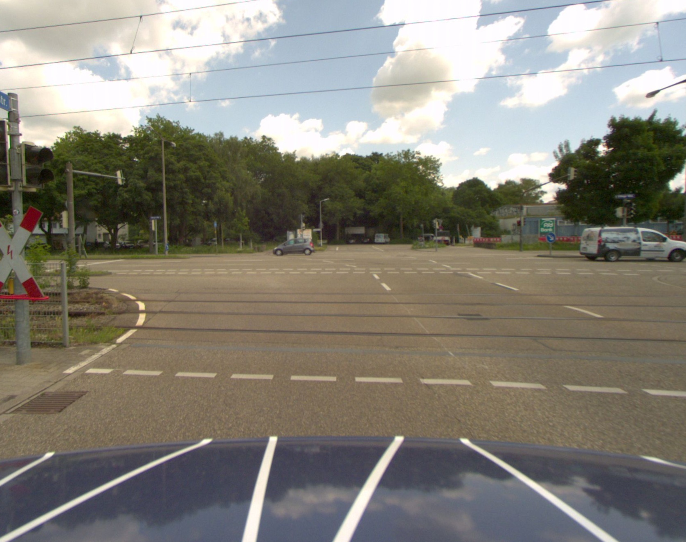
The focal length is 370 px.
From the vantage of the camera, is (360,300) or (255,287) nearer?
(360,300)

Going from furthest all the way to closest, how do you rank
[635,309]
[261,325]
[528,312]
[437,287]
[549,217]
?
[549,217] → [437,287] → [635,309] → [528,312] → [261,325]

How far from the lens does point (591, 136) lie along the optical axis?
41.5m

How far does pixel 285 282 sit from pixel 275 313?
5524mm

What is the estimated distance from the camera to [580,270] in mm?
17048

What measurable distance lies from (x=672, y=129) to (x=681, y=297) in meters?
35.3

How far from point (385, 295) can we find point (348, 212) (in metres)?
61.6

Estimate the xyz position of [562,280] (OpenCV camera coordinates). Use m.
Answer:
(6.87, 0.28, 13.74)

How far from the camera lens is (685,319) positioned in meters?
8.40

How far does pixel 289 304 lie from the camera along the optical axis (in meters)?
9.20

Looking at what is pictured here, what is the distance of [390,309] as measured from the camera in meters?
8.80

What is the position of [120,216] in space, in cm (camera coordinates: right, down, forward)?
(-2550, -613, 3829)

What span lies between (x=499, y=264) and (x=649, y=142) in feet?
83.0

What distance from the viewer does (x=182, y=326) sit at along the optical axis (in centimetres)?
722

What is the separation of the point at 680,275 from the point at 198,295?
54.2 feet

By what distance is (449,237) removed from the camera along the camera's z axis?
58310 mm

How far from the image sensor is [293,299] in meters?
10.0

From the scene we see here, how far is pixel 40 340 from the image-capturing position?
16.1 feet

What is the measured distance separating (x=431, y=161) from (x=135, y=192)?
163 feet

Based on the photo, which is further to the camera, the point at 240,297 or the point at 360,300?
the point at 240,297

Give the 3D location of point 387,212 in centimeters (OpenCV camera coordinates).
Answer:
(744, -1073, 7091)

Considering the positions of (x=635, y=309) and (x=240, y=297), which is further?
(x=240, y=297)

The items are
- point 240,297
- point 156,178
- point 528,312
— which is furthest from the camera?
point 156,178
